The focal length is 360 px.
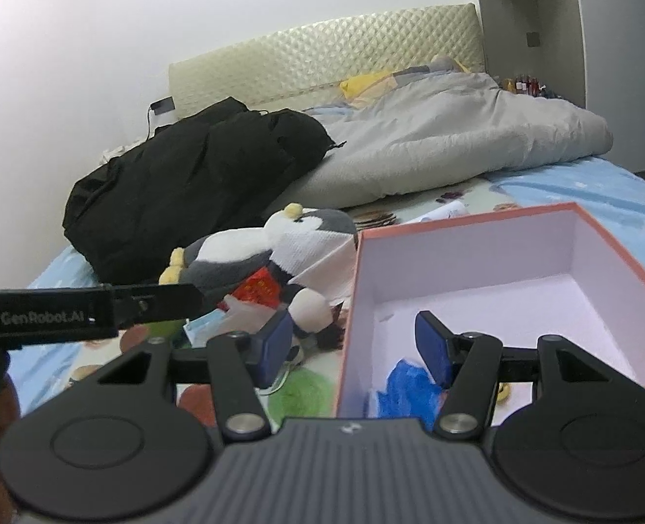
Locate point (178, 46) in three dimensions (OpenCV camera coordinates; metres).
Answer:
(-0.912, -1.276, 1.806)

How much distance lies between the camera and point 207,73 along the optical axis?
1.824 meters

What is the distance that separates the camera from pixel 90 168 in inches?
67.63

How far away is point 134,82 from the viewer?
1.914 meters

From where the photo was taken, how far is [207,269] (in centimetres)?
52.1

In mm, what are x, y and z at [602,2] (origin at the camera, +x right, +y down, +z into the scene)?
(1355, -1255, 1027)

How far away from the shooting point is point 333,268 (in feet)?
1.772

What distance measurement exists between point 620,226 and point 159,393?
27.95 inches

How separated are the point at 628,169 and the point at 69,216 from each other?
2.539 metres

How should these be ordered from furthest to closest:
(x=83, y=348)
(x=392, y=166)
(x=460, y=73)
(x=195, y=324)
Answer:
(x=460, y=73)
(x=392, y=166)
(x=83, y=348)
(x=195, y=324)

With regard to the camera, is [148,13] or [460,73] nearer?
[460,73]

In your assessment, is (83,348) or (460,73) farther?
(460,73)

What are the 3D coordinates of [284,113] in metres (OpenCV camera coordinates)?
(-0.082, -0.304, 0.704)

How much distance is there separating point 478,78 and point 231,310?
1419 millimetres

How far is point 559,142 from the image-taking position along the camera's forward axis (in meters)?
0.731

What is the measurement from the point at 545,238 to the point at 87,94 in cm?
231.4

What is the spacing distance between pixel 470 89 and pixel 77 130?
6.570 ft

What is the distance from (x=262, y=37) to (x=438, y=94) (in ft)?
3.738

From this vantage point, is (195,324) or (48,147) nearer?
(195,324)

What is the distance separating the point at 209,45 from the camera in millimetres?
1804

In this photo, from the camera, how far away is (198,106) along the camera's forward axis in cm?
191.3

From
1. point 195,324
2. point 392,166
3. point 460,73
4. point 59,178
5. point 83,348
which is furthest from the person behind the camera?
point 59,178

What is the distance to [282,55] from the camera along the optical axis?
175.9 centimetres
